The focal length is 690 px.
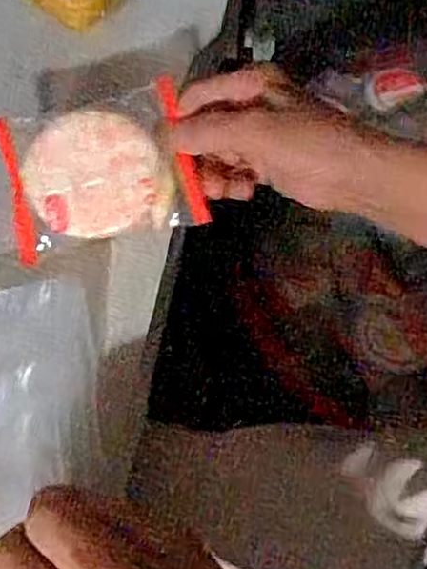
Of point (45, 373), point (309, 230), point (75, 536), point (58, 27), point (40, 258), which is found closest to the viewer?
point (75, 536)

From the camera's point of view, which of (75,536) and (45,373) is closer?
(75,536)

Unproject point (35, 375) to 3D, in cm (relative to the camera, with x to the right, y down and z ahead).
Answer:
(-9.2, 4.6, 35.4)

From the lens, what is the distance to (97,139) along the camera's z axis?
1.281 ft

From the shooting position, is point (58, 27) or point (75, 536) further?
point (58, 27)

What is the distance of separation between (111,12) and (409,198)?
26.4cm

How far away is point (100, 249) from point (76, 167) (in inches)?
1.94

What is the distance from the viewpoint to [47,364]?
0.36 m

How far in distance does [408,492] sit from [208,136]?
233 millimetres

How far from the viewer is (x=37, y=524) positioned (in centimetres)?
27.9

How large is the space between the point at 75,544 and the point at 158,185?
20.1 centimetres

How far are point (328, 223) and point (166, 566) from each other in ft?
0.78

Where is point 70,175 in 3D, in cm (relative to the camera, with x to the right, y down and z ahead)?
(-8.2, -6.3, 38.9)

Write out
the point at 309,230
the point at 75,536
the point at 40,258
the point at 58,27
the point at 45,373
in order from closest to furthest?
1. the point at 75,536
2. the point at 45,373
3. the point at 40,258
4. the point at 309,230
5. the point at 58,27

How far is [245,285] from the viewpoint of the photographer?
0.45 m

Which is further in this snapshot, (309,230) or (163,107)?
(309,230)

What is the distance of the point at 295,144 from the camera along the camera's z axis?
369mm

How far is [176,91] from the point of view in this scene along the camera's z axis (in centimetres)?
39.5

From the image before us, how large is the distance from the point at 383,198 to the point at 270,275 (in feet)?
0.33

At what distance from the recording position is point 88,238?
15.55 inches

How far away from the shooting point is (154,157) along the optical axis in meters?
0.39

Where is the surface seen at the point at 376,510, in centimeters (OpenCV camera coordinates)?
(9.2, 12.8, 40.0)

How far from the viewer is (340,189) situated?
15.01 inches
